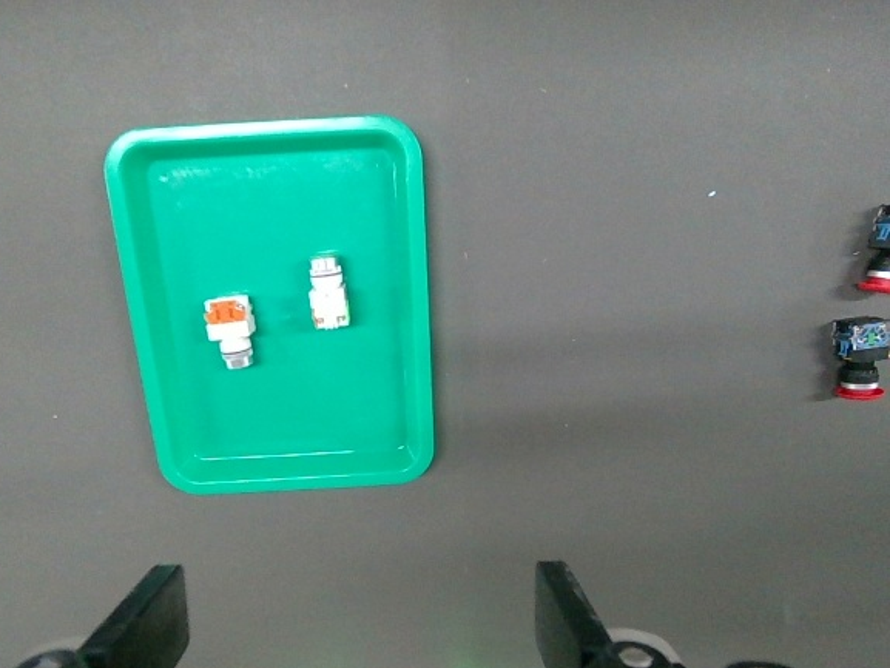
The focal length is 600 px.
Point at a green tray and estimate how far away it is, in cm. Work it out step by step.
Pixel: (227, 209)
Edge pixels: (261, 123), (282, 490)
Span in the image = √((282 − 261)² + (490 − 123)²) = 368 px
Actual span ≈ 33.0 cm
Distance = focal length × actual span / span in the image = 600 × 33.0 / 368 = 53.8 cm
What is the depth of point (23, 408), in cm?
57.8
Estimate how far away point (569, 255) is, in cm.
54.6
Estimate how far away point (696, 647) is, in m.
0.681
